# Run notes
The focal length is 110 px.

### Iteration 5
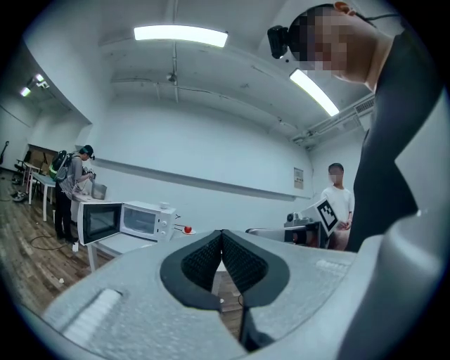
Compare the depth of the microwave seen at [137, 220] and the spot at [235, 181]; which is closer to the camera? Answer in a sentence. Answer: Of the microwave seen at [137, 220] and the spot at [235, 181], the one in front from the camera's view is the microwave seen at [137, 220].
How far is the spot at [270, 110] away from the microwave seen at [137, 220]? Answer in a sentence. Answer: The straight-line distance between the spot at [270, 110] and the microwave seen at [137, 220] is 10.0 ft.
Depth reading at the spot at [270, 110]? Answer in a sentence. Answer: The camera's distance to the spot at [270, 110] comes out to 6.8 ft.

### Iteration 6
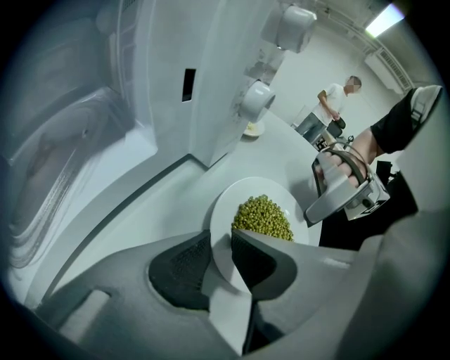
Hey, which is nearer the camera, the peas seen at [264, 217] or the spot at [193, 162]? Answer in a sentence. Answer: In the comparison between the peas seen at [264, 217] and the spot at [193, 162], the closer to the camera is the peas seen at [264, 217].
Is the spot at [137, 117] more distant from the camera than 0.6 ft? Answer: no

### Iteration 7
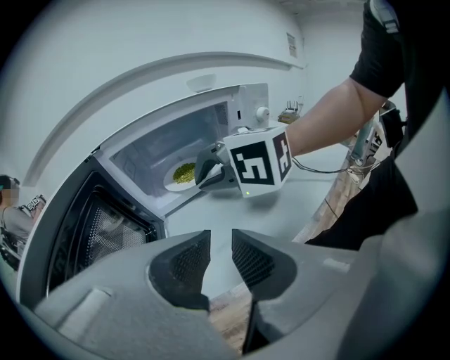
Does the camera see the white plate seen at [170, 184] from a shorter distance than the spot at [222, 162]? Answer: no
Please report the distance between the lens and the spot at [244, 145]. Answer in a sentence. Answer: Looking through the camera, the spot at [244, 145] is about 0.4 ft away.
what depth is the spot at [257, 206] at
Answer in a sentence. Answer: The depth of the spot at [257, 206] is 0.9 ft.
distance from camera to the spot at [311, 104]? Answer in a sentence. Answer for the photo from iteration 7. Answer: Relative to the camera, the spot at [311, 104] sits at a depth of 6.5 ft.
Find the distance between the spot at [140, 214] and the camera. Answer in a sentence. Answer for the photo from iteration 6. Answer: The estimated depth of the spot at [140, 214] from the camera is 0.3 ft.

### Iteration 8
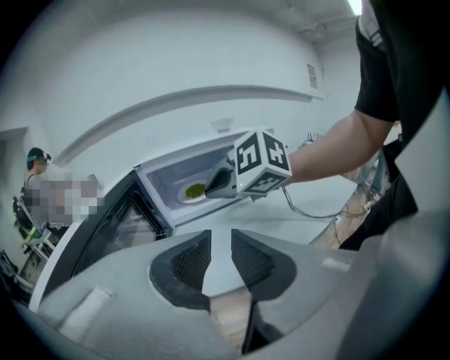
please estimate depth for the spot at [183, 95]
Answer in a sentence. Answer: The camera sees the spot at [183, 95] at a depth of 3.4 ft.
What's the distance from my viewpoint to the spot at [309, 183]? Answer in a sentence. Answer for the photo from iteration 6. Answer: The camera is separated from the spot at [309, 183] by 0.8 ft.
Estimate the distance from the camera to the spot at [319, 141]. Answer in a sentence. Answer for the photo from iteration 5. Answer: By my estimate, the spot at [319, 141] is 8.4 ft from the camera.
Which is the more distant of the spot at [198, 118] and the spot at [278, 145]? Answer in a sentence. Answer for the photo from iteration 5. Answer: From the camera's viewpoint, the farther of the spot at [198, 118] and the spot at [278, 145] is the spot at [278, 145].
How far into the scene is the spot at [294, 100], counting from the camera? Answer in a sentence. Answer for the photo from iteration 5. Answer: From the lens, the spot at [294, 100] is about 5.8 ft away.
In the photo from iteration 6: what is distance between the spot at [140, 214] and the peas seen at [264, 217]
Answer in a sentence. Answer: The distance separating the spot at [140, 214] and the peas seen at [264, 217] is roughly 0.5 ft.
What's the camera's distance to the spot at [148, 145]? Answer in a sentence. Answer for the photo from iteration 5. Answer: Relative to the camera, the spot at [148, 145] sits at a depth of 5.6 ft.
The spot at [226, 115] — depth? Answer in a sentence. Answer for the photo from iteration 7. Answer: The distance from the camera to the spot at [226, 115] is 0.8 ft.
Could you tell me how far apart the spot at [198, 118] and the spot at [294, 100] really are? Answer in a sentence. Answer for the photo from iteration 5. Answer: As the crow flies, the spot at [198, 118] to the spot at [294, 100] is 7.1 ft.
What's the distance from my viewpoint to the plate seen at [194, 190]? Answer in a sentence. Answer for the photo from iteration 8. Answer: The camera sees the plate seen at [194, 190] at a depth of 1.5 ft.
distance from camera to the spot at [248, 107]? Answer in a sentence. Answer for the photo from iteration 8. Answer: Relative to the camera, the spot at [248, 107] sits at a depth of 4.6 ft.
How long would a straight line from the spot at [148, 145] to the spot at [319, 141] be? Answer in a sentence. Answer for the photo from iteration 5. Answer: As the crow flies, the spot at [148, 145] to the spot at [319, 141] is 14.8 ft.
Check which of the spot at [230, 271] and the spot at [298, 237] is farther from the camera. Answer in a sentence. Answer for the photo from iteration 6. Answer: Looking at the spot at [230, 271] and the spot at [298, 237], the one further back is the spot at [298, 237].
